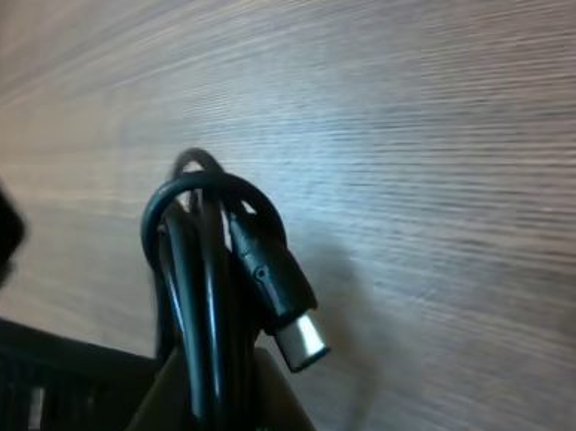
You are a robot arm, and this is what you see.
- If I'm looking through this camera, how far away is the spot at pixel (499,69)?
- 19.1 cm
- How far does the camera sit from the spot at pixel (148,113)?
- 33.6 cm
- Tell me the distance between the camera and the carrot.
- not in this picture
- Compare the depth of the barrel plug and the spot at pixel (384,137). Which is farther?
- the spot at pixel (384,137)
